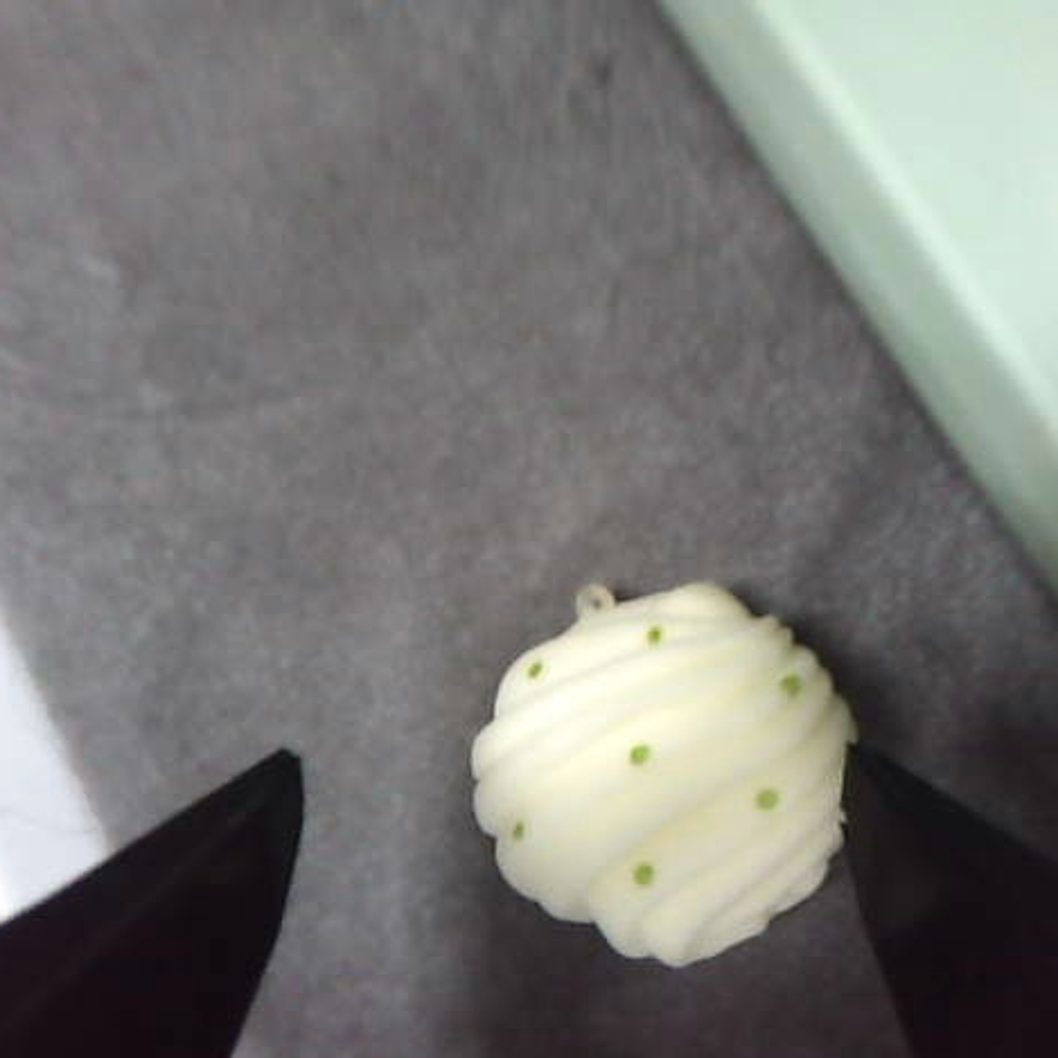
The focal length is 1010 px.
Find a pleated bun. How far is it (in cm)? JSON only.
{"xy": [664, 765], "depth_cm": 13.9}
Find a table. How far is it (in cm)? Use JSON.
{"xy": [283, 341], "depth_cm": 18.1}
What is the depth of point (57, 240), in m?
0.186
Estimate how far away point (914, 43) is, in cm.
12.9
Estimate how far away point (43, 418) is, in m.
0.180
